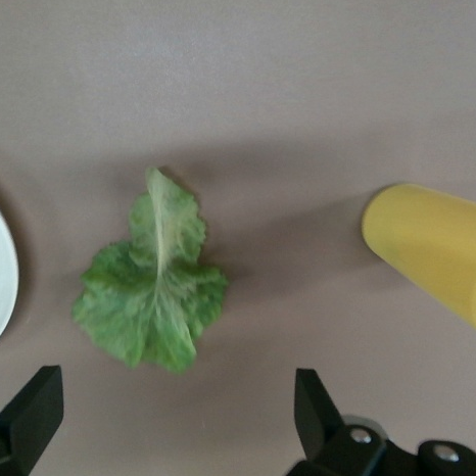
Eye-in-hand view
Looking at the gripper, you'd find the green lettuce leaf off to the left in this shot.
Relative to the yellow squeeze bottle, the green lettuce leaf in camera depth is farther.
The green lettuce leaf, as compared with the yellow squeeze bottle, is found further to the left in the image.
